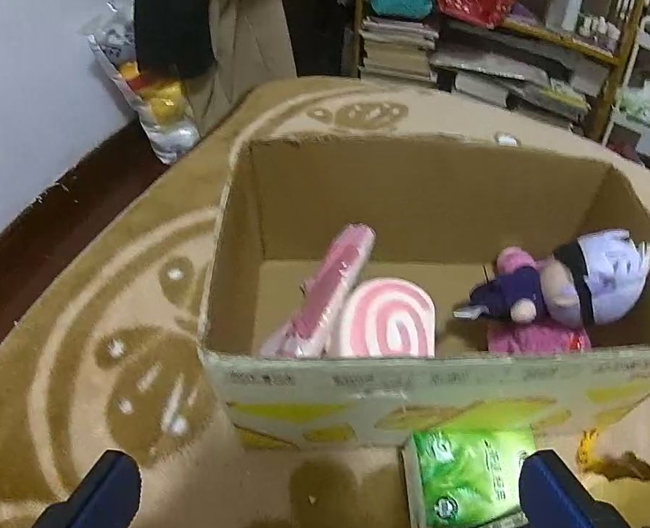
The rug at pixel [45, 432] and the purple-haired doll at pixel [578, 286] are 0.335 metres apart.
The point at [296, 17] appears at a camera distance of 1.037 metres.
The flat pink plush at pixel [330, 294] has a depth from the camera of 0.256 metres.
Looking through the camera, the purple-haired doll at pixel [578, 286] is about 0.205 metres away.
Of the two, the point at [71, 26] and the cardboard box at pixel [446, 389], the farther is the point at [71, 26].
